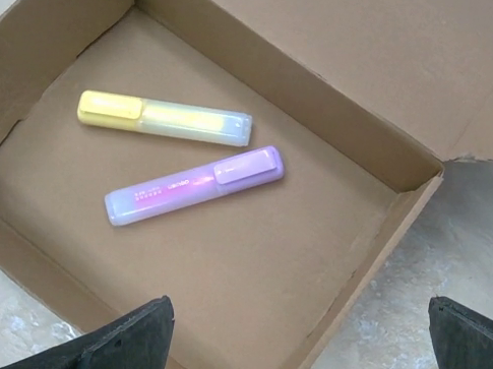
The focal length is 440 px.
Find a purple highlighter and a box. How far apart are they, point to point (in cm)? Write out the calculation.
Purple highlighter: at (213, 180), depth ≈ 28.7 cm
Box: at (398, 70), depth ≈ 27.1 cm
Difference in the image plane ≈ 13.4 cm
Depth difference = 28.7 - 27.1 = 1.6 cm
Straight-line distance = √(difference in the image plane² + depth difference²) = √(13.4² + 1.6²) = 13.5 cm
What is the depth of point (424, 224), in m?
0.307
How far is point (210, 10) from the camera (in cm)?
27.6
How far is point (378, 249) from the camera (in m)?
0.258
